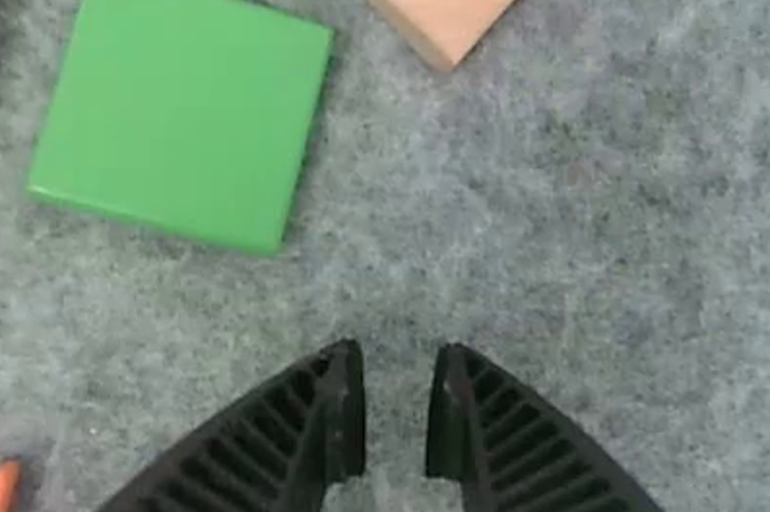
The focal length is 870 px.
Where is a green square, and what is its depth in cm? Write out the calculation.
Pixel: (187, 94)
Edge pixels: (61, 76), (305, 140)
Span in the image = √((305 - 61)² + (140 - 76)²) = 252 px
Real span ≈ 3.3 cm
Distance = focal length · real span / span in the image = 870 · 3.3 / 252 = 11.4 cm
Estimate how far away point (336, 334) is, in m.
0.13
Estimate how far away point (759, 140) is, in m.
0.15
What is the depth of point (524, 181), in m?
0.14
